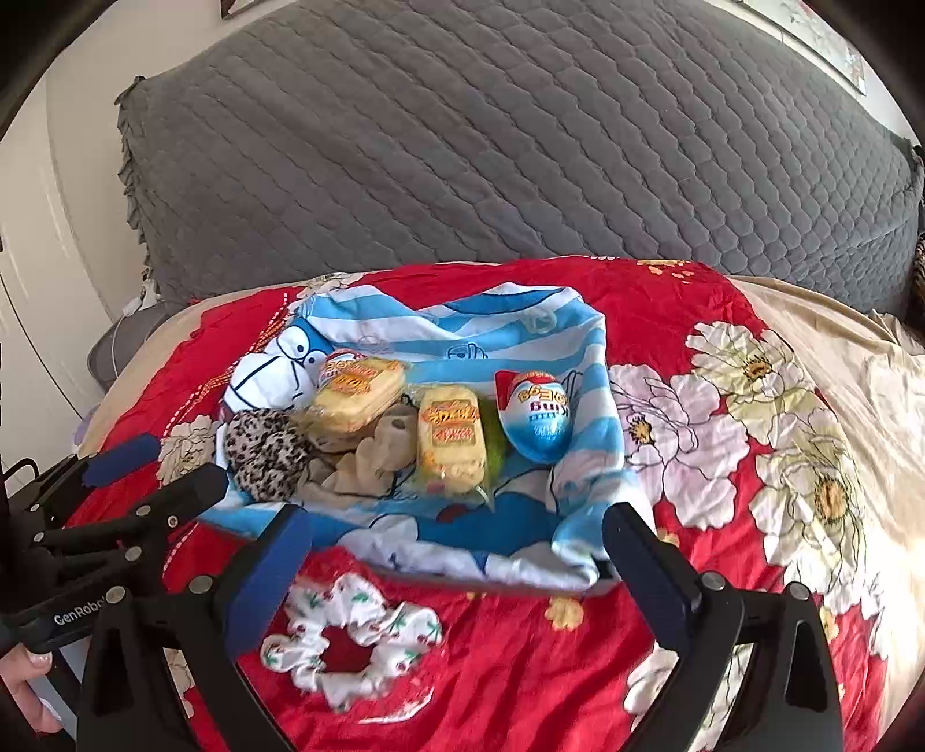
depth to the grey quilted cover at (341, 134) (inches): 15.9
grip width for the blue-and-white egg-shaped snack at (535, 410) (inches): 1.8
